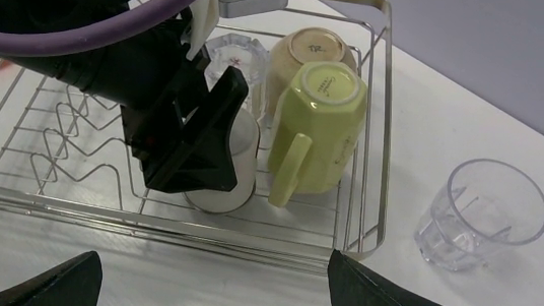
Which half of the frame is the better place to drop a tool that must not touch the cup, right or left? Left.
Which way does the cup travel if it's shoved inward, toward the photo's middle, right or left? Left.
